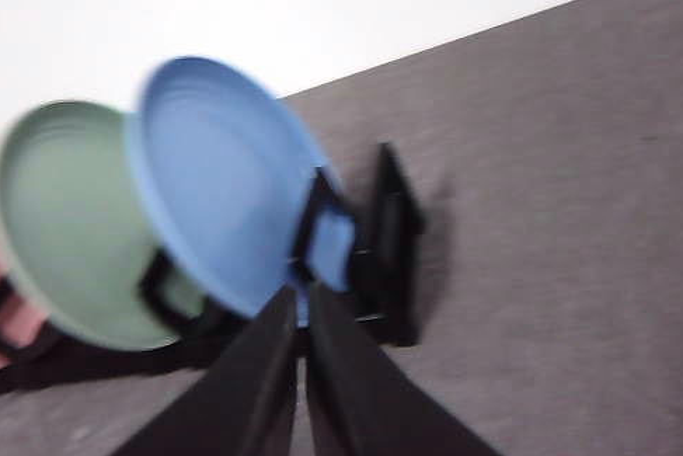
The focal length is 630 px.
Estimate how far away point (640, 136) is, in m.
0.455
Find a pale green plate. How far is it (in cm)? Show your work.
Location: (70, 233)
Edge pixels: (37, 108), (102, 345)
Size in pixels = √((102 - 37)² + (345 - 108)²) = 246 px
Actual size ≈ 17.6 cm
Depth = focal length · actual size / size in pixels = 630 · 17.6 / 246 = 45.1 cm
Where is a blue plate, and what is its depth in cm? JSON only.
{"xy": [223, 162], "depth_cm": 45.2}
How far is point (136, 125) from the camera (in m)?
0.373
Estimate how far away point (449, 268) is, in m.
0.426
